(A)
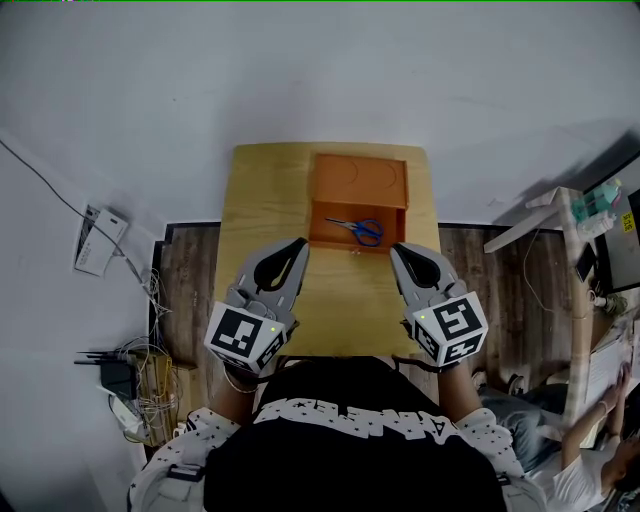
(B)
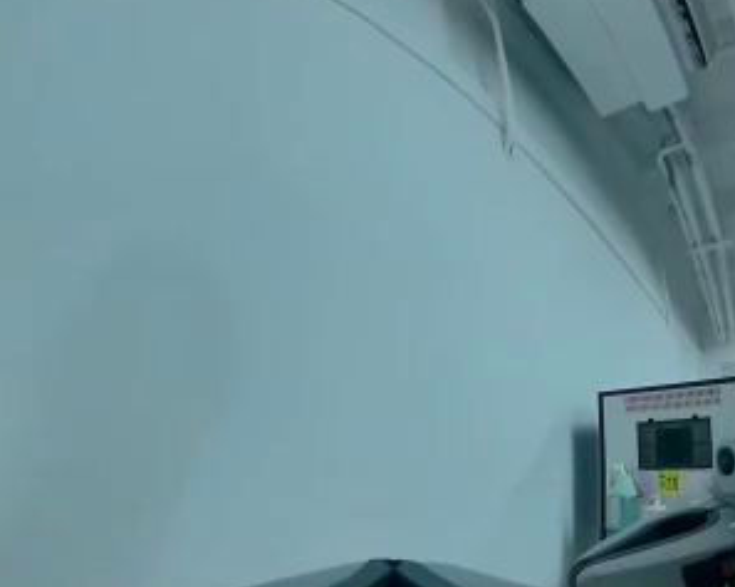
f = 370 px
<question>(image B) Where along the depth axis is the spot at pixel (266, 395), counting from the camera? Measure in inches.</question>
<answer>19.0</answer>
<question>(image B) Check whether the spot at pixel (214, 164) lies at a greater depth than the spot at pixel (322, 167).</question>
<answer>no</answer>
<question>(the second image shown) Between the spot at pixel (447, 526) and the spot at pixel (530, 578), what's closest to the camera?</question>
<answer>spot at pixel (447, 526)</answer>
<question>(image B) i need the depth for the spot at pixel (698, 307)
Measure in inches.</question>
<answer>167.8</answer>
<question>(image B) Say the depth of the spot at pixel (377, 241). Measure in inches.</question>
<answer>27.7</answer>
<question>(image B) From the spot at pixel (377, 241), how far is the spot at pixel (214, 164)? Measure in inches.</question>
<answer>12.1</answer>
